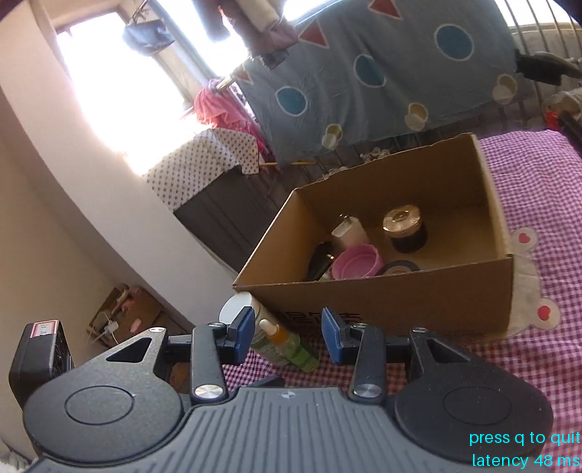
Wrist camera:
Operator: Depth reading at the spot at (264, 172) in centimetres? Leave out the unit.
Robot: 195.3
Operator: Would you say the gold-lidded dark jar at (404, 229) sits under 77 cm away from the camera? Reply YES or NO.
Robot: YES.
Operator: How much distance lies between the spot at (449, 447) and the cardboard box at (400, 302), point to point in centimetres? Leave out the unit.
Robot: 17.5
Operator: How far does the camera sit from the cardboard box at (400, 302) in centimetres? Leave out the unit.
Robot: 20.2
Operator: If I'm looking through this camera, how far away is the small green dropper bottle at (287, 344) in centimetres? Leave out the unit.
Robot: 28.0
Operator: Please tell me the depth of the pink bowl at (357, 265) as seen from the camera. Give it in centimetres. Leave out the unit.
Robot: 38.5
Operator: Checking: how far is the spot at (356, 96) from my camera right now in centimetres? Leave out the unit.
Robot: 132.4
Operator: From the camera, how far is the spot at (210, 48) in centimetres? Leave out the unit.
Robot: 165.8
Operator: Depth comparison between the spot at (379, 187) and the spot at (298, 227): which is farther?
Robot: spot at (298, 227)
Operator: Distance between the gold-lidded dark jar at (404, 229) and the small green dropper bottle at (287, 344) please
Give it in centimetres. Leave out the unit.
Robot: 20.3
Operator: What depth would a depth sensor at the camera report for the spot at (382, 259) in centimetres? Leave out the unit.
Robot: 37.1
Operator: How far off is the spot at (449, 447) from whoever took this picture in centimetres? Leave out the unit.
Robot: 3.6
